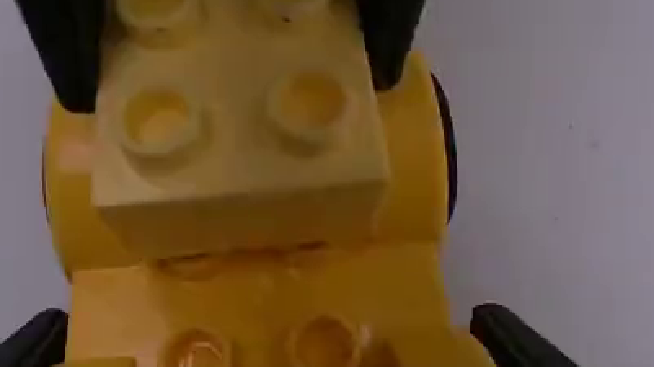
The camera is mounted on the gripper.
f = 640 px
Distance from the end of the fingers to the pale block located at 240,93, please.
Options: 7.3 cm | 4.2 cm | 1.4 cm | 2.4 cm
4.2 cm
